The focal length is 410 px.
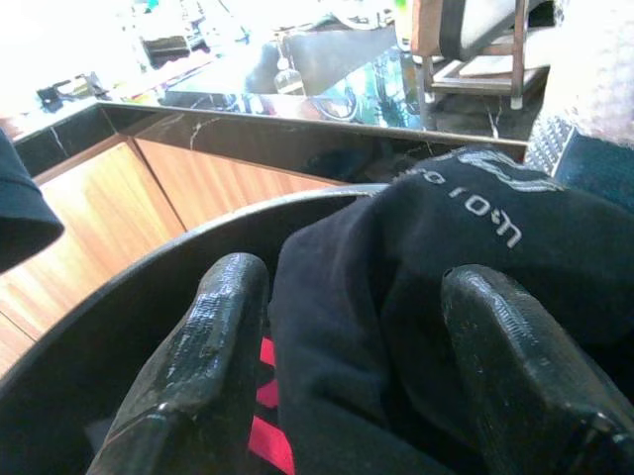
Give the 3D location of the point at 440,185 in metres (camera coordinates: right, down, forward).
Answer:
(0.042, -0.018, 0.143)

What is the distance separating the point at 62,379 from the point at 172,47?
118.2 centimetres

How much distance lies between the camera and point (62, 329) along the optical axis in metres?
0.21

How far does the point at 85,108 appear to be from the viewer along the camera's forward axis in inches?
38.95

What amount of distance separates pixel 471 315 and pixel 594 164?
9.53 inches

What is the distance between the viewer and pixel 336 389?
11.9 centimetres

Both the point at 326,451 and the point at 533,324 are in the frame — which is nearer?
the point at 533,324

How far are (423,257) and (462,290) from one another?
3.7cm

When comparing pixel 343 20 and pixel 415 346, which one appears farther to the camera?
pixel 343 20

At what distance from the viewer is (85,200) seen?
3.324 ft

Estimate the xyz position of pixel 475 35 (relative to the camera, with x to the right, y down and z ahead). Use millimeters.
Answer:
(148, -192, 385)

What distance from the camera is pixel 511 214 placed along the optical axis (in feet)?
0.43

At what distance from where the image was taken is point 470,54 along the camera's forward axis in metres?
0.40

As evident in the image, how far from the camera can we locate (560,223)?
0.431 feet

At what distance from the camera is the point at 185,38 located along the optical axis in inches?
44.93

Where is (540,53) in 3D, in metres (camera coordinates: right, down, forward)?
(0.251, -0.208, 0.460)

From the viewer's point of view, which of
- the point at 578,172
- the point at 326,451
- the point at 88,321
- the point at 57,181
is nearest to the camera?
the point at 326,451

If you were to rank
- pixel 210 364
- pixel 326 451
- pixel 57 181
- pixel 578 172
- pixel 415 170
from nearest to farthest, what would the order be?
pixel 210 364, pixel 326 451, pixel 415 170, pixel 578 172, pixel 57 181

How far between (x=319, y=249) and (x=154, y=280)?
0.12 m

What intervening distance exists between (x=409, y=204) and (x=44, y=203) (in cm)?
23.0

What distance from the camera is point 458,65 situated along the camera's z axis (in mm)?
512

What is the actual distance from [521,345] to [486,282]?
2.1cm

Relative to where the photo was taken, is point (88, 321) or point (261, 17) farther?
point (261, 17)
